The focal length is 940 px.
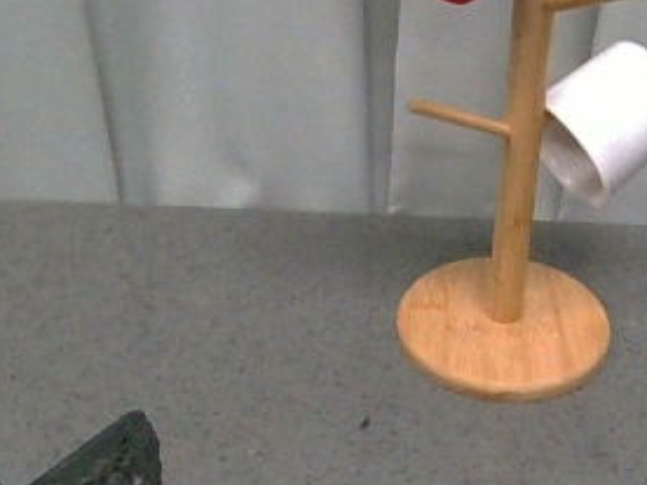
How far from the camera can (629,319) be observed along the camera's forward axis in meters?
0.581

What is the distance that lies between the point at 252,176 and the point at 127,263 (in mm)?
111

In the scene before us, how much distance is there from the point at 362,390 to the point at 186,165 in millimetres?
256

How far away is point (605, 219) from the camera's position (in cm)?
68.4

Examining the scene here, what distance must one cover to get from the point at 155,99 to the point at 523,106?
0.997 ft

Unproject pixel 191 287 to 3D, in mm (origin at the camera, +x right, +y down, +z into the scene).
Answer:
(-84, 29, 625)

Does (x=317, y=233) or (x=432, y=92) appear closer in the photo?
(x=432, y=92)

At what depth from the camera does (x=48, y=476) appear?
3.47 inches

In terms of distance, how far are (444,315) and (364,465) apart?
126 millimetres

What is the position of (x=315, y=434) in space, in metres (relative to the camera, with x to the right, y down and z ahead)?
(-0.004, 0.103, 0.502)

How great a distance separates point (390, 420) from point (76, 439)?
16.5cm

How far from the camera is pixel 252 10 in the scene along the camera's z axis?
63.2cm

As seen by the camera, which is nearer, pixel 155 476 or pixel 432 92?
pixel 155 476

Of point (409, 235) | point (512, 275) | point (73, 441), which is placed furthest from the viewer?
point (409, 235)

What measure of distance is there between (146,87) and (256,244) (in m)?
0.136

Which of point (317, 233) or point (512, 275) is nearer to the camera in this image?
point (512, 275)

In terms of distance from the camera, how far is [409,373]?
54.3cm

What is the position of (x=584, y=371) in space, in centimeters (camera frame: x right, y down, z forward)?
(15.0, 7.4, 52.3)

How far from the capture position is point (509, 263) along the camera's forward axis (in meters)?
0.539

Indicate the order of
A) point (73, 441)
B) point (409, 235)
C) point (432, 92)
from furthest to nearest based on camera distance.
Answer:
point (409, 235)
point (432, 92)
point (73, 441)

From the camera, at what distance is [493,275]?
0.549 metres

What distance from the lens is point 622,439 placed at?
49.0 cm

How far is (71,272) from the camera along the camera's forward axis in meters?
0.641
